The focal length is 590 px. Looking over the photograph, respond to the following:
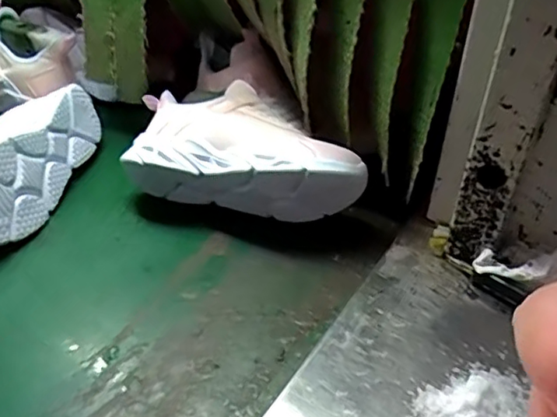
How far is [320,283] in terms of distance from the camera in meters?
0.518

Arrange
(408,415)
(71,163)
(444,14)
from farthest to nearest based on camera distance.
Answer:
(71,163), (444,14), (408,415)

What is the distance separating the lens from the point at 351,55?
0.496 meters

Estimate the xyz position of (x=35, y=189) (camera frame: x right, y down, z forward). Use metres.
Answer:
(-0.233, -0.018, 0.561)

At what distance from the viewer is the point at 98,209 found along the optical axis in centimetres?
58.6

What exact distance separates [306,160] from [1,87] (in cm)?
40.5

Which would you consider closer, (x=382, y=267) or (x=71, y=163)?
(x=382, y=267)

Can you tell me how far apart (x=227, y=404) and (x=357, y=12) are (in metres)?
0.323

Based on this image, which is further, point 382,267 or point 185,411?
point 382,267

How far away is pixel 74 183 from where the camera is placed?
0.611 meters

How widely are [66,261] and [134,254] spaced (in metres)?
0.061

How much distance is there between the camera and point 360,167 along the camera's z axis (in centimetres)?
51.9

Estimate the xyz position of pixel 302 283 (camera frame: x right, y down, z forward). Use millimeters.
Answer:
(21, 66, 518)

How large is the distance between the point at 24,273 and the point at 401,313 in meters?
0.330

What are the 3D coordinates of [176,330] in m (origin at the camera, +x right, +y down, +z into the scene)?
(-0.083, 0.100, 0.480)

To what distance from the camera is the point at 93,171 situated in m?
0.627

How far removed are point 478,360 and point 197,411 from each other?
0.207 metres

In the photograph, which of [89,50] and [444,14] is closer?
[444,14]

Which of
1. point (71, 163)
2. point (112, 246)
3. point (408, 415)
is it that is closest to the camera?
point (408, 415)

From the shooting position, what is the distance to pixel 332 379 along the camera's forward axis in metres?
0.415

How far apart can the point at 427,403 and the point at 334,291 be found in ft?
0.445

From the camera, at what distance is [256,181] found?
0.532m

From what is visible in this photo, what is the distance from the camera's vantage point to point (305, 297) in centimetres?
50.5
